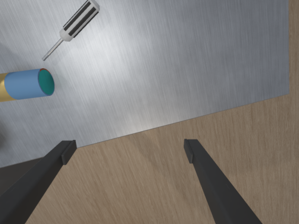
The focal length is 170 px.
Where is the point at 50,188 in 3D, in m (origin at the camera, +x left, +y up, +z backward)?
(0.718, -0.555, -1.267)

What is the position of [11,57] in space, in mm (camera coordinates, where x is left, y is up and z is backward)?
(170, 68, -215)

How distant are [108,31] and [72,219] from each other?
62.53 inches

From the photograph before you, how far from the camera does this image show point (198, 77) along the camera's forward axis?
22.7 cm

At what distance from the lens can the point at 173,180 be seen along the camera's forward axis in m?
1.263

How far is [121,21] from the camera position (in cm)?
20.4

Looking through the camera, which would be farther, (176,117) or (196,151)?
(176,117)

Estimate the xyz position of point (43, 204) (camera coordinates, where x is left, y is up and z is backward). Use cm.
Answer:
(79.3, -69.5, -131.5)

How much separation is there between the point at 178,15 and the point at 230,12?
61 millimetres

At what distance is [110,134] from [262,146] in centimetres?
126.1

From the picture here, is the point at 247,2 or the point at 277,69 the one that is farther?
the point at 277,69

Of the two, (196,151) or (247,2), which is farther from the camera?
(247,2)

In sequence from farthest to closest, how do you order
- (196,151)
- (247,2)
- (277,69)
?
(277,69) → (247,2) → (196,151)

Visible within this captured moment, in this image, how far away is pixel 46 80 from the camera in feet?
0.685

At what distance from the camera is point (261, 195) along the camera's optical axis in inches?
52.25

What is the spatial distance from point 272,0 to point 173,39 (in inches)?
4.76

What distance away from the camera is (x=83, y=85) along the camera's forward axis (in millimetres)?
228

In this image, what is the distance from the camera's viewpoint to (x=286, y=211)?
1.386 m

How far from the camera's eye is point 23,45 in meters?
0.211

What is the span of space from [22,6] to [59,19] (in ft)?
0.136

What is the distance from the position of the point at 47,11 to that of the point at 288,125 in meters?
1.405

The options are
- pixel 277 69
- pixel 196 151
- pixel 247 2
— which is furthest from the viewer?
pixel 277 69

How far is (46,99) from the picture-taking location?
233 millimetres
